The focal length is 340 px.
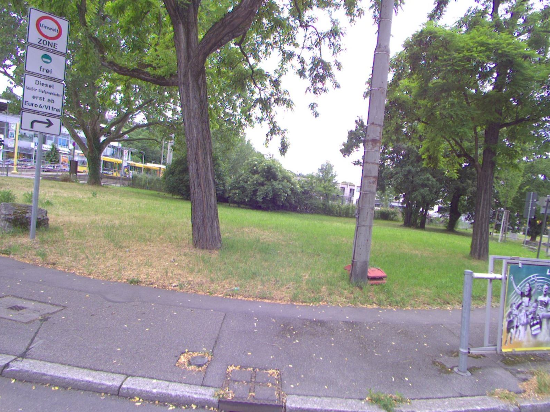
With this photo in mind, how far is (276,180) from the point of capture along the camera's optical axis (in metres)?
24.7

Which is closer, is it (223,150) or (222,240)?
(222,240)

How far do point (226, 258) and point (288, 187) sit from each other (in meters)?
17.4

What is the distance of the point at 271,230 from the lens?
11949 mm

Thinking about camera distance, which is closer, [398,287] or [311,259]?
[398,287]

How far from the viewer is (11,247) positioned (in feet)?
18.5

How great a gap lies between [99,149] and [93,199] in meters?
11.3

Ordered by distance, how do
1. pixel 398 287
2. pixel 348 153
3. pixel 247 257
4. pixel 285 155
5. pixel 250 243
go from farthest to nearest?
pixel 348 153 > pixel 285 155 > pixel 250 243 > pixel 247 257 > pixel 398 287

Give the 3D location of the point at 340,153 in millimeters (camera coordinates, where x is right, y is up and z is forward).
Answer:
(5539, 4295, 28567)

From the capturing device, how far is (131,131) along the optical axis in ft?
82.0

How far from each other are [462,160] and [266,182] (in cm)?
1401

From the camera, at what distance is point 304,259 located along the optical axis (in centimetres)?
756

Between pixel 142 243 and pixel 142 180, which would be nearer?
pixel 142 243

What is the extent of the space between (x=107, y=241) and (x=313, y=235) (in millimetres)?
7029

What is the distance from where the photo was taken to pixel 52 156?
65.9 meters

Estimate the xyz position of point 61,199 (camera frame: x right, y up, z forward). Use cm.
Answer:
(-826, 24, 1349)

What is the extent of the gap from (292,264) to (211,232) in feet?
6.05

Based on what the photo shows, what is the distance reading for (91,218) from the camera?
32.1 feet

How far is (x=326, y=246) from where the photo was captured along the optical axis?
9.37 meters

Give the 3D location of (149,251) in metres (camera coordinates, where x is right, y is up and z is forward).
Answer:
(-2.40, -0.84, 6.55)

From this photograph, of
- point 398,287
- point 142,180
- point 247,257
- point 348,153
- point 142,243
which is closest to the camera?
point 398,287

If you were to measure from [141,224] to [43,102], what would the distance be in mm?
3814

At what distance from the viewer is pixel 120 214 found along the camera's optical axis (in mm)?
11031
